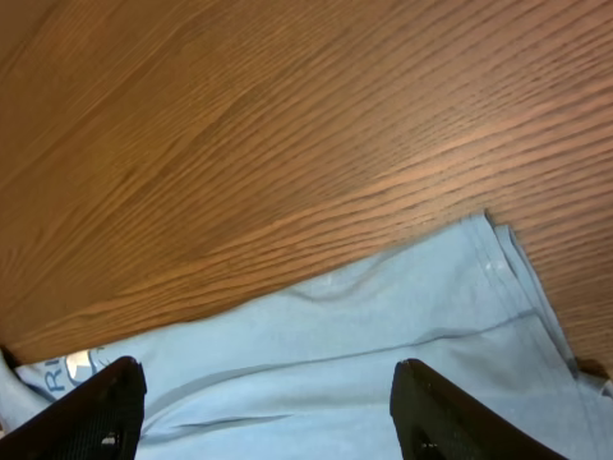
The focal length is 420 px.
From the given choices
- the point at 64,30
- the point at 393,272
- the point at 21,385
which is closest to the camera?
the point at 393,272

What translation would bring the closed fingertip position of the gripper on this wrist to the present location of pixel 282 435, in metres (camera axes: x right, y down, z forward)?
(-0.012, 0.143, 0.263)

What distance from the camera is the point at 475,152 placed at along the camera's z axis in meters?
0.291

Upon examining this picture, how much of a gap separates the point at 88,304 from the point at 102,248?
7.3cm

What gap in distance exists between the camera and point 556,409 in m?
0.272

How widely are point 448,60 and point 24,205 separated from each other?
537mm

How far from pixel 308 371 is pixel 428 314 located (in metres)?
0.111

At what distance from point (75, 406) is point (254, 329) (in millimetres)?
308

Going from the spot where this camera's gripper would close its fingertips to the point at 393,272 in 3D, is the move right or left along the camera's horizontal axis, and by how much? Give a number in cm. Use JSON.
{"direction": "right", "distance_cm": 7.3}

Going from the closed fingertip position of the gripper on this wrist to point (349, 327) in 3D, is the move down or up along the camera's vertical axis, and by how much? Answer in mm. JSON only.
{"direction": "down", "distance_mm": 42}

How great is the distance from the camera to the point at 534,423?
277 mm

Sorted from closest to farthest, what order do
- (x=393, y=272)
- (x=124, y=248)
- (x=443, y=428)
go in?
(x=443, y=428) < (x=393, y=272) < (x=124, y=248)

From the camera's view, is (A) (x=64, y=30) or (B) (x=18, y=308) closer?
(A) (x=64, y=30)

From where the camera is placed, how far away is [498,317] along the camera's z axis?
28.4 cm

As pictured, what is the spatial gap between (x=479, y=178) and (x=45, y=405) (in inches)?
22.45

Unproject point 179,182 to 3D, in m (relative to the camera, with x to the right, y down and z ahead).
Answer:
(-0.128, -0.048, 0.405)

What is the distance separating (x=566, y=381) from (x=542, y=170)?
0.131 m

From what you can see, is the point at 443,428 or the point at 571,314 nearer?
the point at 443,428

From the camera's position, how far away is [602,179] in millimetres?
262

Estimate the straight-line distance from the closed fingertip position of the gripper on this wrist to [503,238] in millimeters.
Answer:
234

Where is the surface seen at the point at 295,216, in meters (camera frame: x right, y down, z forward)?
(-0.010, -0.011, 0.350)

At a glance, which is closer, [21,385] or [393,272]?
[393,272]

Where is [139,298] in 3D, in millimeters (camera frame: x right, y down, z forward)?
(-180, 74, 433)

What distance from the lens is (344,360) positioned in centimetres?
33.3

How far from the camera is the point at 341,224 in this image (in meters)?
0.333

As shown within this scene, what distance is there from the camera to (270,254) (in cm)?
36.2

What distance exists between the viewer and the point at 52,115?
1.617ft
